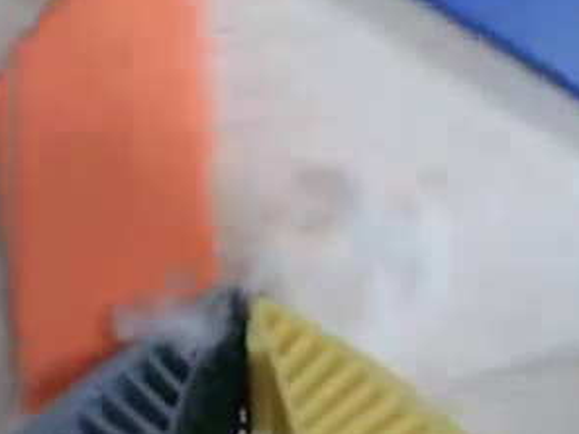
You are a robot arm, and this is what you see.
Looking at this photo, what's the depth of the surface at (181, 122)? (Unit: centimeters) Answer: 11.6
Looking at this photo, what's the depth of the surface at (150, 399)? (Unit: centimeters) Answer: 10.6
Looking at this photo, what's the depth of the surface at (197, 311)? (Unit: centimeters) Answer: 12.2
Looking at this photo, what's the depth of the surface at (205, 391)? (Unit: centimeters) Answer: 11.1
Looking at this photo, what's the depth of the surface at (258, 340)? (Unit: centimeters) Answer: 11.7
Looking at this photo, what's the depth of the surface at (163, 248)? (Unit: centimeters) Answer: 12.3
